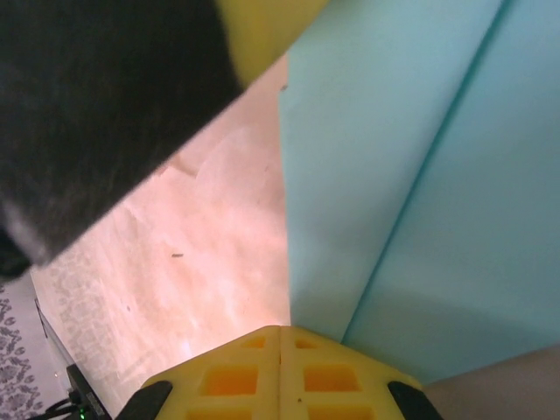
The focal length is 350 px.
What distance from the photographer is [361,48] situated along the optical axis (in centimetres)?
6.3

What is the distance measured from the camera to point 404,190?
6.4 cm

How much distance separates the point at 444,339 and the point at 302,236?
3.8 centimetres

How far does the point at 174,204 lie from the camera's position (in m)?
0.131

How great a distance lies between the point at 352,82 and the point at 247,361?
0.060 metres

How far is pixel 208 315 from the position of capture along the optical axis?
0.440 ft

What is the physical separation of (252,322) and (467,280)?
0.071 meters

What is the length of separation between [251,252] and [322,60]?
5.7cm

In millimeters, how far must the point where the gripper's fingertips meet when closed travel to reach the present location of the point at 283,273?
19

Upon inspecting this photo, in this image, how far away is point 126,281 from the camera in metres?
0.198

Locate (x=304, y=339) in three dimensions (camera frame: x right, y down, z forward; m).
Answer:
(0.006, 0.030, 0.082)

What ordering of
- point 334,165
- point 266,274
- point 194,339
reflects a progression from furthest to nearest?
point 194,339
point 266,274
point 334,165

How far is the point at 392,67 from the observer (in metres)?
0.060

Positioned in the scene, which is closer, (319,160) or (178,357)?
(319,160)

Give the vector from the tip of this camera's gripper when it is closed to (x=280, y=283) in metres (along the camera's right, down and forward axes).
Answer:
(-0.001, -0.016, 0.003)

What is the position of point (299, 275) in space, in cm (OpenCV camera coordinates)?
(0.5, 1.6, 9.0)

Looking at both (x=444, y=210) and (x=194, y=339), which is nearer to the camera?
(x=444, y=210)

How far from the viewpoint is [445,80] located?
5.5 centimetres

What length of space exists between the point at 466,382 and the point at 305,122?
62 millimetres

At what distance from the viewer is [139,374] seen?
0.229m

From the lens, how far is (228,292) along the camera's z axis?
119 millimetres

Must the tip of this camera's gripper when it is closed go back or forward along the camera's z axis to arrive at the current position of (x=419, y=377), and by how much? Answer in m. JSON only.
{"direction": "back", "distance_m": 0.021}

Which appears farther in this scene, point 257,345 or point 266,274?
point 266,274

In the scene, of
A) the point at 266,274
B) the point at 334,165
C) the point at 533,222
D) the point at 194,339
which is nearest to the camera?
the point at 533,222

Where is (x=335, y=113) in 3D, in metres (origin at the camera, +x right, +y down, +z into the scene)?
(0.011, -0.021, 0.071)

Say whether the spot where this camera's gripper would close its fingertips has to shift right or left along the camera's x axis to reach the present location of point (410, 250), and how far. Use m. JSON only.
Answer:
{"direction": "right", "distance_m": 0.025}
